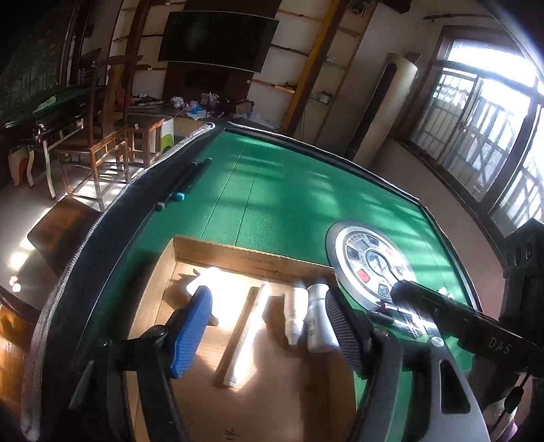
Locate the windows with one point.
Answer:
(483,136)

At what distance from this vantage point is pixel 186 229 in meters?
0.28

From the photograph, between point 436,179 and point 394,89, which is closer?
point 436,179

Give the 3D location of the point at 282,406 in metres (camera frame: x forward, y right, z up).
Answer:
(0.153, 0.014, -0.167)

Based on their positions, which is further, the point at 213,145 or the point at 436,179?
the point at 436,179

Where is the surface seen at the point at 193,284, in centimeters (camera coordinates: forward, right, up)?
(19.9, -7.6, -5.0)

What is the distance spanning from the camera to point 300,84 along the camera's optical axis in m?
1.80

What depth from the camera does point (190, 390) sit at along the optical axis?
0.462 feet

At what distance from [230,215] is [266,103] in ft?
7.43

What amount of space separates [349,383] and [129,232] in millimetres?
314

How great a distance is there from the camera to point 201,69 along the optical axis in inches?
67.24

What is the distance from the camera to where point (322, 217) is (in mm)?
400

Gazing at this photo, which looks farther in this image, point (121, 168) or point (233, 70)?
point (233, 70)

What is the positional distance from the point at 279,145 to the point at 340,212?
0.31 metres

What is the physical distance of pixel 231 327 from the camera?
0.654 ft

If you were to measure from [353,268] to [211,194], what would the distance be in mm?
273

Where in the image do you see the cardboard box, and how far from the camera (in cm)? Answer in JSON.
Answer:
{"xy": [238, 258], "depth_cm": 24.0}

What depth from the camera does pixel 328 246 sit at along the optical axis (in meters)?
0.34

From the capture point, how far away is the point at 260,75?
1799 mm
